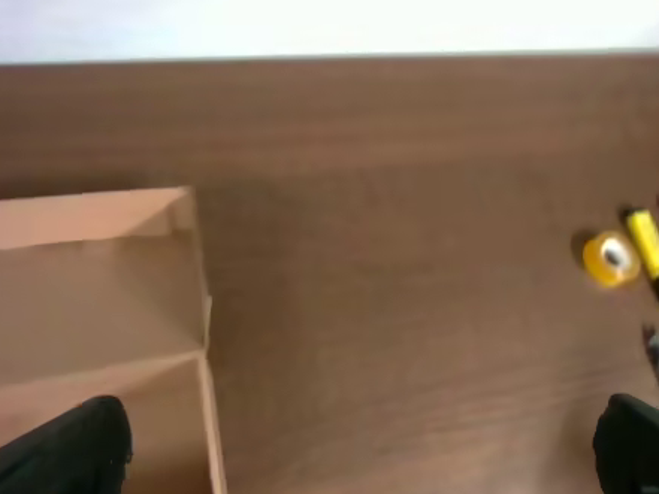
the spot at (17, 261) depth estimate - 41.8 cm
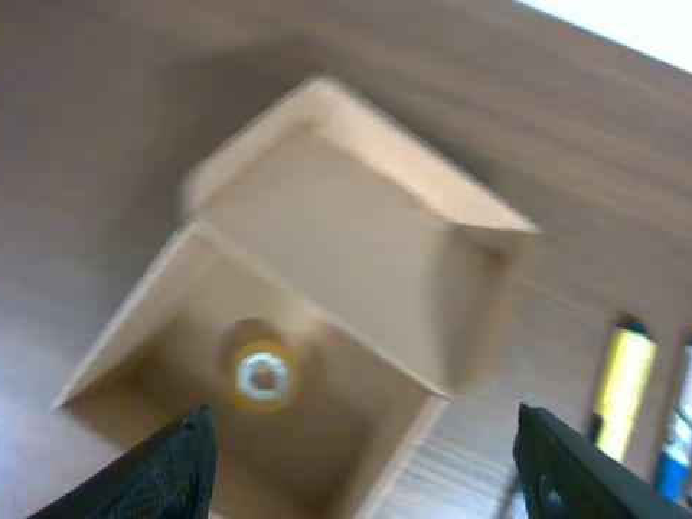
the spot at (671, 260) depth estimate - 39.7 cm
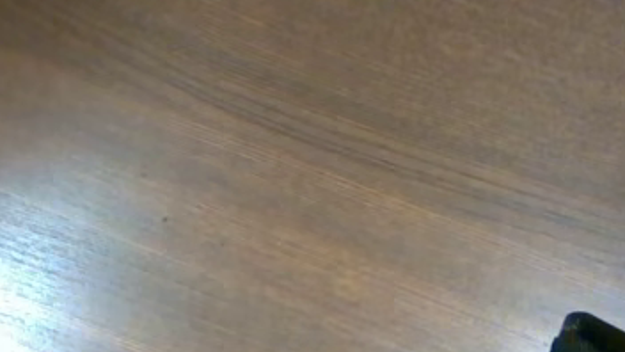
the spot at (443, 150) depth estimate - 34.9 cm
